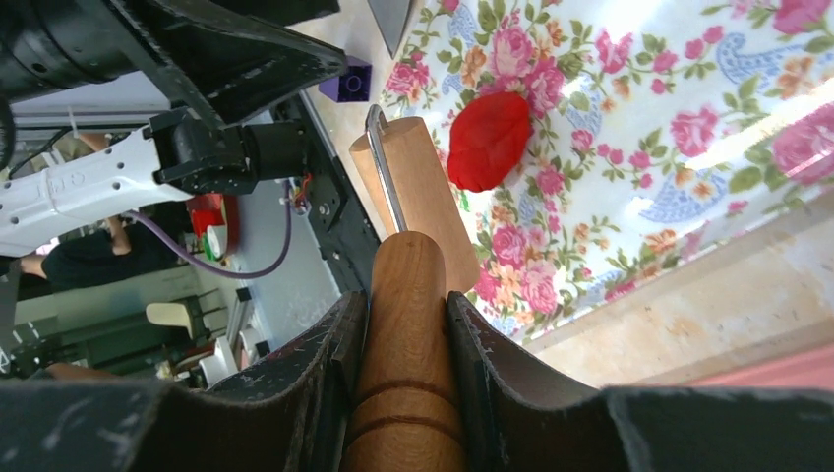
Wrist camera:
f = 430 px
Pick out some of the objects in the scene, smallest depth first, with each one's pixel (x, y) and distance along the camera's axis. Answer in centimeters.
floral tablecloth: [667, 132], 18.7 cm
red cloth: [489, 137], 25.2 cm

